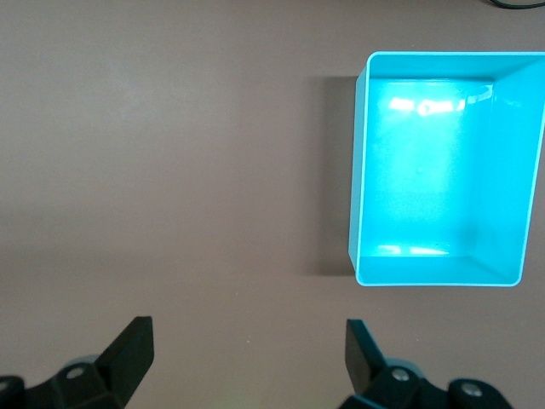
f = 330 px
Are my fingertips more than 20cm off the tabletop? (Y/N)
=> Y
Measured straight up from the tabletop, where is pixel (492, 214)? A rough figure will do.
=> around 3cm
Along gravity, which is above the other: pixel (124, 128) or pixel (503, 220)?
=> pixel (503, 220)
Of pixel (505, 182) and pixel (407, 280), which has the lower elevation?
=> pixel (505, 182)
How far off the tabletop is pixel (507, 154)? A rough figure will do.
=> around 5cm
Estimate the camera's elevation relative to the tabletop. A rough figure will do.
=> around 55cm
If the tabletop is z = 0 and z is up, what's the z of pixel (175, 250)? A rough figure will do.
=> around 0cm
